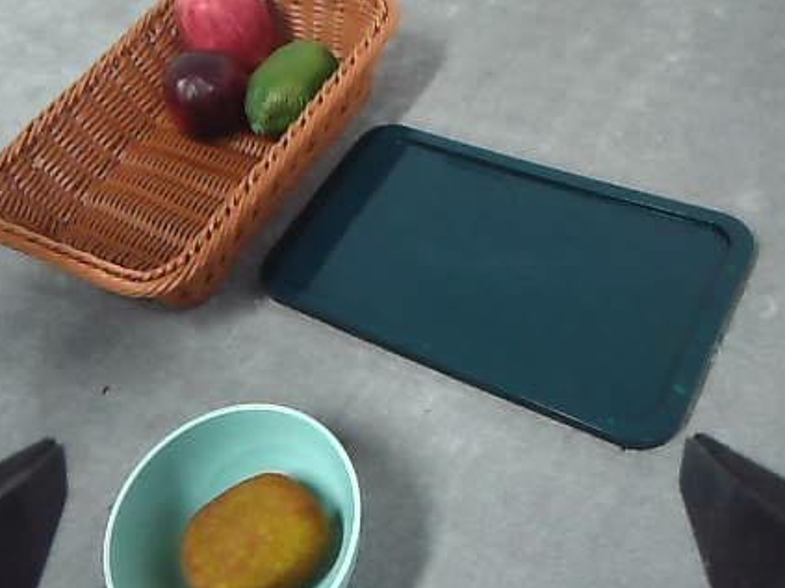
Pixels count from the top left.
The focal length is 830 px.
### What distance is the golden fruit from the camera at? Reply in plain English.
39.1 centimeters, roughly.

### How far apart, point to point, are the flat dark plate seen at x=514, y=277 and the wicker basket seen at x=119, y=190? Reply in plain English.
Estimated: 29.2 centimeters.

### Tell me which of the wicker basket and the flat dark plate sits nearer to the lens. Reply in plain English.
The flat dark plate is nearer the lens.

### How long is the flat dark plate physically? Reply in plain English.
I make the flat dark plate about 27.0 centimeters.

